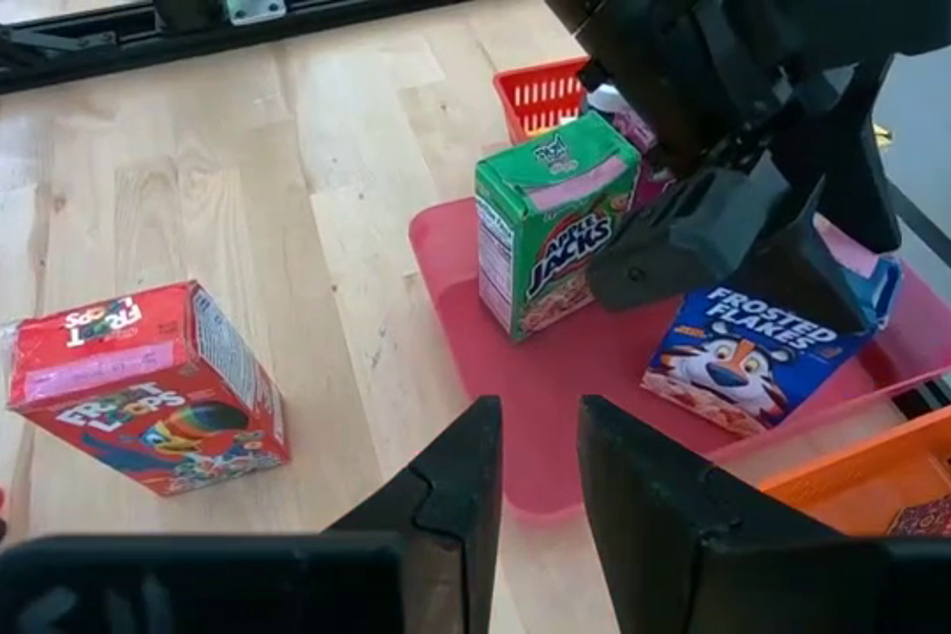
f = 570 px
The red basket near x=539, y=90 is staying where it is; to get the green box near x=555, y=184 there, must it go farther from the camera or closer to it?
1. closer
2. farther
2
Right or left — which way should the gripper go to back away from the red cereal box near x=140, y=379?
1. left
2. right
2
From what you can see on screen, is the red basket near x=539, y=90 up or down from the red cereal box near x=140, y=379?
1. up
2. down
1
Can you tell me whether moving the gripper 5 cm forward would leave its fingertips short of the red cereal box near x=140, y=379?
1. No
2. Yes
2
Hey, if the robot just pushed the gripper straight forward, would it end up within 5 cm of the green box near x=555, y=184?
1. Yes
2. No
1
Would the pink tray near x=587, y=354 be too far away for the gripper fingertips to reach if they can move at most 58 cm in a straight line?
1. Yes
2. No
2
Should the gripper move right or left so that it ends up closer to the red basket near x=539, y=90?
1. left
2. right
2
